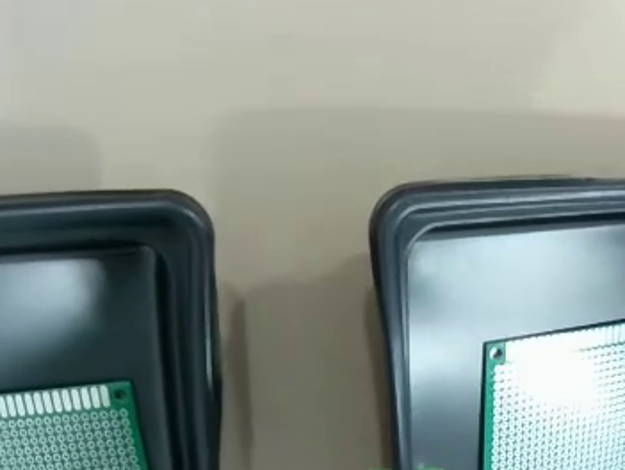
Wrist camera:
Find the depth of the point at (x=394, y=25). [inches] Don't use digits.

Six inches.

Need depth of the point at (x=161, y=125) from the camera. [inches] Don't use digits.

Six inches.

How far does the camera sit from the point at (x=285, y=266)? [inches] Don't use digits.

Six inches.

